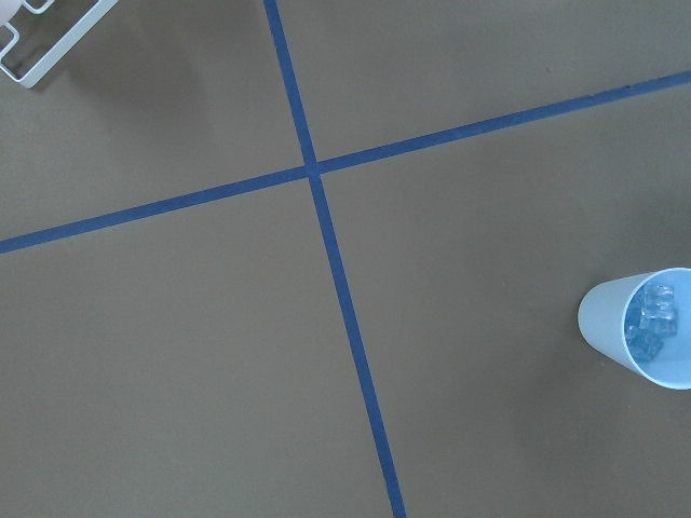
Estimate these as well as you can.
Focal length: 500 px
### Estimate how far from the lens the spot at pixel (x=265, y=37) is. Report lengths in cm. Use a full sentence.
The range from the camera to the spot at pixel (x=265, y=37) is 40.4 centimeters.

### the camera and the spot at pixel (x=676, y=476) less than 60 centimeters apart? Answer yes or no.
yes

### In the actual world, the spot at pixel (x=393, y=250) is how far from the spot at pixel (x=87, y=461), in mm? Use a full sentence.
The direct distance between the spot at pixel (x=393, y=250) and the spot at pixel (x=87, y=461) works out to 292 millimeters.

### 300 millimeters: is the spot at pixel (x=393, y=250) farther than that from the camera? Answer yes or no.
yes

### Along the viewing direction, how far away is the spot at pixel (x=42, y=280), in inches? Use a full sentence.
From where the picture was taken, the spot at pixel (x=42, y=280) is about 15.6 inches away.

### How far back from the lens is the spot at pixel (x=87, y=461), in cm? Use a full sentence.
From where the picture was taken, the spot at pixel (x=87, y=461) is about 39.3 centimeters away.

